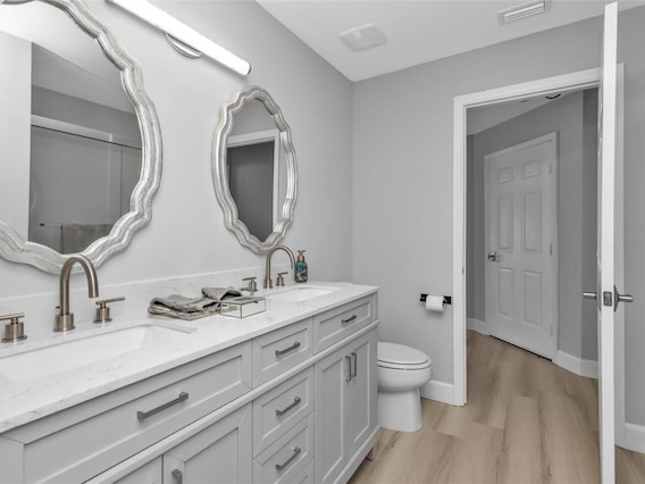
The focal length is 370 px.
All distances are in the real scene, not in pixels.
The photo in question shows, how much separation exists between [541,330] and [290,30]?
10.9ft

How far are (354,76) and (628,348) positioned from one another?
2.55 m

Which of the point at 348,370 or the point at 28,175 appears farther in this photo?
the point at 348,370

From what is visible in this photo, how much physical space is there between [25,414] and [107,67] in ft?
3.90

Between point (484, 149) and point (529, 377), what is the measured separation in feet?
8.30

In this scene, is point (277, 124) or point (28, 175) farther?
point (277, 124)

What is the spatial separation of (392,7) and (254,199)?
1325 millimetres

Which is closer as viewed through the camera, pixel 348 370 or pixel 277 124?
pixel 348 370

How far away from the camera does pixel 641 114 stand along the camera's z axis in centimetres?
193

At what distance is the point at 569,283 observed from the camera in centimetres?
312

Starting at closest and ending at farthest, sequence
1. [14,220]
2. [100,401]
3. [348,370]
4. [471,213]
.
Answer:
[100,401] < [14,220] < [348,370] < [471,213]

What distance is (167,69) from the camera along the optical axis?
1.52 metres

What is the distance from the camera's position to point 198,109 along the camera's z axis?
166cm

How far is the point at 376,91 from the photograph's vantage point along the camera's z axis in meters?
2.85

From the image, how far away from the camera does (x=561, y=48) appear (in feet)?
7.10

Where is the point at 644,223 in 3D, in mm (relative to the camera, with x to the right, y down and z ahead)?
(1765, -103, 1928)

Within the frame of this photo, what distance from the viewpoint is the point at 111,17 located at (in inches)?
52.9

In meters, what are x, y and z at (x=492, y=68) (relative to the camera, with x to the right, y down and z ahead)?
(1.14, -1.16, 2.40)

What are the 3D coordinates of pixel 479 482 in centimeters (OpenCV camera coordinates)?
(75, 114, 171)

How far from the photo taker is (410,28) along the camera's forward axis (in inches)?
87.6

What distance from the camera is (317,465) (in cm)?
143

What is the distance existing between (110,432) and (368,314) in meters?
1.32

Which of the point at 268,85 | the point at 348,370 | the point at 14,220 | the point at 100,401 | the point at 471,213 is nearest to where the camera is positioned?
the point at 100,401
